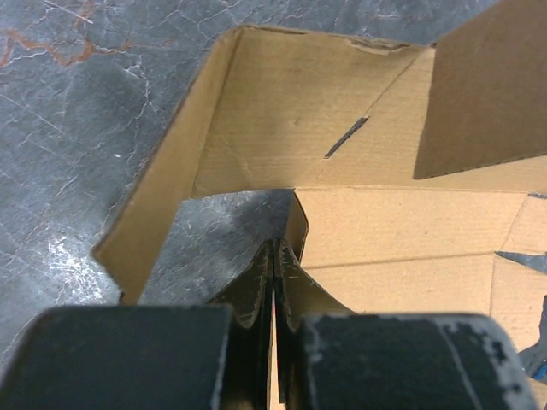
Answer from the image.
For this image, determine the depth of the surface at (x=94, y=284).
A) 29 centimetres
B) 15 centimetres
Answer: B)
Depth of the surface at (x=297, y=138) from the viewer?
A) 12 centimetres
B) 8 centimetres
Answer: A)
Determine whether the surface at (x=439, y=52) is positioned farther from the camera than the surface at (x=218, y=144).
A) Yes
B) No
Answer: B)
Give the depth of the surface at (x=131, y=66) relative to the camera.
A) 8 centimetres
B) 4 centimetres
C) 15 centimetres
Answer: C)
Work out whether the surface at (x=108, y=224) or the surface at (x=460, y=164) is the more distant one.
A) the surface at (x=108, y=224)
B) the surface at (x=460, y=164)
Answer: A)
